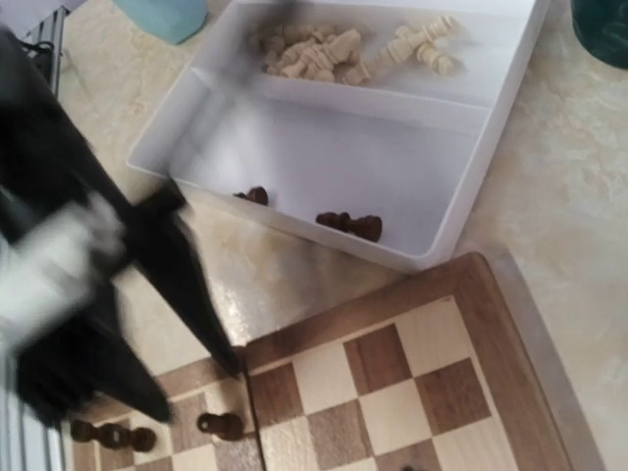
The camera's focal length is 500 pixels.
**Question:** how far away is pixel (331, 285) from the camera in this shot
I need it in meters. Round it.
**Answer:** approximately 0.31 m

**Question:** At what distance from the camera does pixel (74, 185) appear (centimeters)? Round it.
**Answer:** approximately 20 cm

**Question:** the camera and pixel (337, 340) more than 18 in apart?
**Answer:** nope

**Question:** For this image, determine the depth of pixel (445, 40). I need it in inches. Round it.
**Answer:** approximately 14 in

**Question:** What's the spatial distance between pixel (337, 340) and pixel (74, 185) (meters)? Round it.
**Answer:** approximately 0.15 m

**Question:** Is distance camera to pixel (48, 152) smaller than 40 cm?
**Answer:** yep

